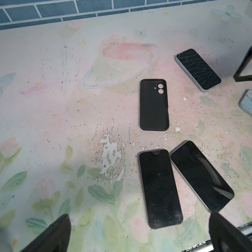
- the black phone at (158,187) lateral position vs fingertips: right: 5 centimetres
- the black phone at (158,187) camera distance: 30 centimetres
